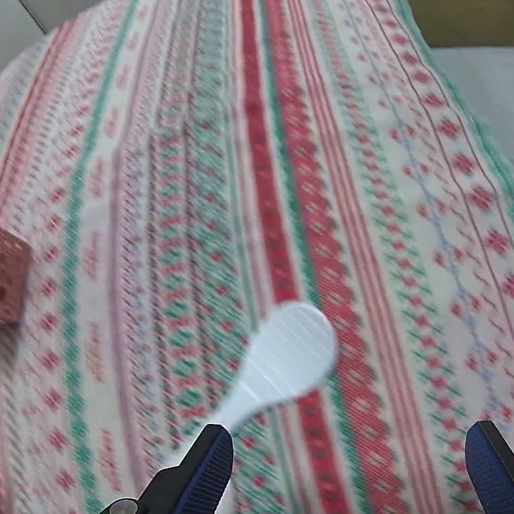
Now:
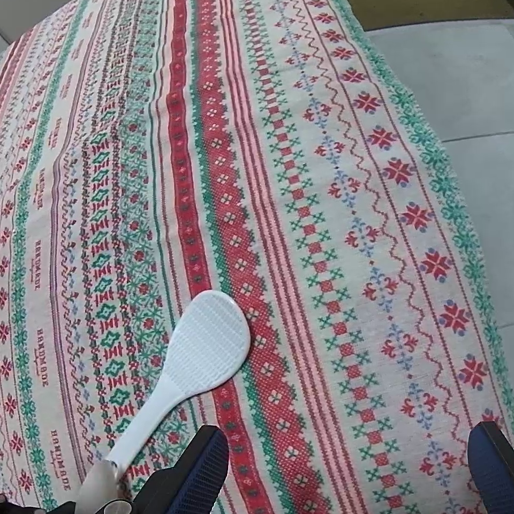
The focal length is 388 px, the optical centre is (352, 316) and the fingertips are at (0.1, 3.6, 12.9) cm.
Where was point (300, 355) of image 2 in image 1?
[388, 365]
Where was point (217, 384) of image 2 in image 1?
[300, 391]
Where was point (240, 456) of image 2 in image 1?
[321, 461]
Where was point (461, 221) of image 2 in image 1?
out of view
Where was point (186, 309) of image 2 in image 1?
[269, 314]
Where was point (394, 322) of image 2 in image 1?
[477, 338]
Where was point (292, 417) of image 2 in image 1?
[377, 424]
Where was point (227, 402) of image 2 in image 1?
[312, 408]
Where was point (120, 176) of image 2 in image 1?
[193, 173]
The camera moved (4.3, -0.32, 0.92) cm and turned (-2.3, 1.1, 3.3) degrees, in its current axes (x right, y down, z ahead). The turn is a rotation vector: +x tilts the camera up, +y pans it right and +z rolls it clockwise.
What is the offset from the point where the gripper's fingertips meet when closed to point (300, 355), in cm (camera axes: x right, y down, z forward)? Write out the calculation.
In image 1: (388, 365)
Lens distortion: small
Without the rotation = (388, 365) rotated by (2.3, -1.1, -3.3) degrees = (383, 347)
Shift in x = 383 - 300 = 83 px
Pixels from centre = 383 - 352 = 31 px
Depth = (focal length · move right - pixels from centre · move ahead) / shift = (388 · 4.3 - 31 · 0.92) / 83 = (1668.4 - 28.52) / 83 = 1639.88 / 83 = 19.8 cm
Right of the camera = (x - centre x) · depth / focal length = (300 - 352) · 19.8 / 388 = -2.7 cm
Down from the camera = (y - centre y) · depth / focal length = (355 - 316) · 19.8 / 388 = 2.0 cm
Offset = (right, down, depth) - fingertips = (-2.7, 2.0, 19.8) - (0.1, 3.6, 12.9) = (-2.8, -1.6, 6.9) cm
Between the fingers? no
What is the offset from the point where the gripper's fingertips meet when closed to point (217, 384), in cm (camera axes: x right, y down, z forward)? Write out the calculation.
In image 1: (300, 391)
Lens distortion: too large to triangulate
Depth ≈ 19.4 cm
Right of the camera ≈ -7.1 cm
Down from the camera ≈ 3.6 cm
Offset = (right, down, depth) - fingertips = (-7.1, 3.6, 19.4) - (0.1, 3.6, 12.9) = (-7.2, 0.0, 6.5) cm
Between the fingers? no
